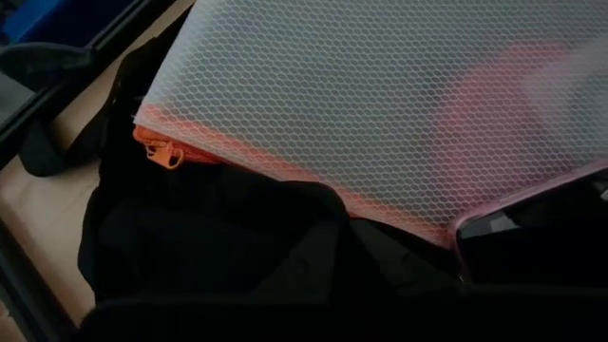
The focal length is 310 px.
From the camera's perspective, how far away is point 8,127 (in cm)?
31.1

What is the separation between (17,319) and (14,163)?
162 millimetres

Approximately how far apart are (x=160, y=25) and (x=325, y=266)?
0.381 m

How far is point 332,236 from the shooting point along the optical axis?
0.084 meters

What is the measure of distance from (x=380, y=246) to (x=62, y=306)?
298 mm

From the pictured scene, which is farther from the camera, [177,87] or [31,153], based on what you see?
[31,153]

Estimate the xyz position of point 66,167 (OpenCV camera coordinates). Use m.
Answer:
(-0.236, -0.007, 0.300)

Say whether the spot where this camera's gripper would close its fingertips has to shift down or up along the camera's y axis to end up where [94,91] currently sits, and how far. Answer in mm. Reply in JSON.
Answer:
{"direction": "up", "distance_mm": 109}

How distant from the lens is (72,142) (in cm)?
31.3

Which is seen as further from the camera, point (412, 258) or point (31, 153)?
point (31, 153)

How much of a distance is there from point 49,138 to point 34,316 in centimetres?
17.1

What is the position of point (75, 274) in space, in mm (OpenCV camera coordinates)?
(-198, 86, 261)

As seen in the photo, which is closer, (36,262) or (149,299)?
(149,299)

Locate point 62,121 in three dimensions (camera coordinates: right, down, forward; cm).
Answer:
(-26.0, -5.7, 32.4)

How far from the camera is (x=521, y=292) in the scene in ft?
0.112

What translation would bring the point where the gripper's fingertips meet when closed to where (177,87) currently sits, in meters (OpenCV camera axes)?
(-0.068, -0.058, 0.029)

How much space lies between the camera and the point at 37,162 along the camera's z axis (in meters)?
0.298

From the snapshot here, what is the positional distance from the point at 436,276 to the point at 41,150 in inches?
14.89

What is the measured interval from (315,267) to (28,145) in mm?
376

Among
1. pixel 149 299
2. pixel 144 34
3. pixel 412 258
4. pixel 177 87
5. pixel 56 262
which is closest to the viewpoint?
pixel 149 299

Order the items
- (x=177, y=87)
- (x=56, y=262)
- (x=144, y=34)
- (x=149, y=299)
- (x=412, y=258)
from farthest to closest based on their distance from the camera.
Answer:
(x=144, y=34), (x=56, y=262), (x=177, y=87), (x=412, y=258), (x=149, y=299)

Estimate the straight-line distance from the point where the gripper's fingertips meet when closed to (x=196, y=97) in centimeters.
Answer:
8.5

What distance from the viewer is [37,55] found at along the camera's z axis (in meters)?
0.309

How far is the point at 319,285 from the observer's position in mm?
58

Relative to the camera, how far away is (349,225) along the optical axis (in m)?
0.091

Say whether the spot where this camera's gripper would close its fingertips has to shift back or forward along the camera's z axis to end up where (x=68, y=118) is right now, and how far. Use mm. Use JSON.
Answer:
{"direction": "forward", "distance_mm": 214}

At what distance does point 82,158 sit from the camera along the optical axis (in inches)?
11.91
